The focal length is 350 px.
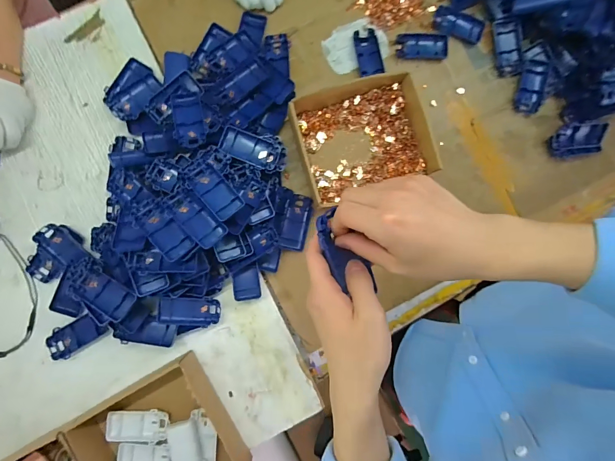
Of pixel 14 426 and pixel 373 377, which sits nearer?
pixel 373 377

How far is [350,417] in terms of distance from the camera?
0.290 metres

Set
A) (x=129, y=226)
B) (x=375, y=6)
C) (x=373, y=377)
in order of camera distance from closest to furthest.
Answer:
(x=373, y=377), (x=129, y=226), (x=375, y=6)

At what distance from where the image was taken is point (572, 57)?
59.3 centimetres

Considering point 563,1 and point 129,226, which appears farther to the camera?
point 563,1

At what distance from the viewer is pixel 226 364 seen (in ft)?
1.905

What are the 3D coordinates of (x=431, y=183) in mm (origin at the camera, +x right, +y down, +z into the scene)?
(99, -38, 279)

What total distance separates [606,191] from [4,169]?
40.74 inches

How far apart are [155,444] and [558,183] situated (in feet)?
2.718

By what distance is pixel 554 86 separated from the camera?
61.8 cm

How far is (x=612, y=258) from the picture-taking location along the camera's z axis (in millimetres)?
253

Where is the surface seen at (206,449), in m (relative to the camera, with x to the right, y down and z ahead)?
(-0.163, 0.352, 0.560)

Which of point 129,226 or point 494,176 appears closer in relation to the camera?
point 129,226

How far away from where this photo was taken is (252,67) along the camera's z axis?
0.575 m

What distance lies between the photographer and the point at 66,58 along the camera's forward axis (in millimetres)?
601

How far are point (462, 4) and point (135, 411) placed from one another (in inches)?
35.36

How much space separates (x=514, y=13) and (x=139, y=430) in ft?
3.045

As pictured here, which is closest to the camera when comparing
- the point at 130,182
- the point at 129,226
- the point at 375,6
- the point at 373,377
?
the point at 373,377

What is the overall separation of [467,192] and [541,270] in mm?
405

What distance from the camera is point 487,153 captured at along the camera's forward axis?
0.630m

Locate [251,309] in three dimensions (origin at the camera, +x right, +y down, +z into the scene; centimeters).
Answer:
(-9.6, 13.4, 59.3)

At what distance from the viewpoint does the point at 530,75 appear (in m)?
0.612

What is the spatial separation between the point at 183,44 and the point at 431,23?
1.459 ft
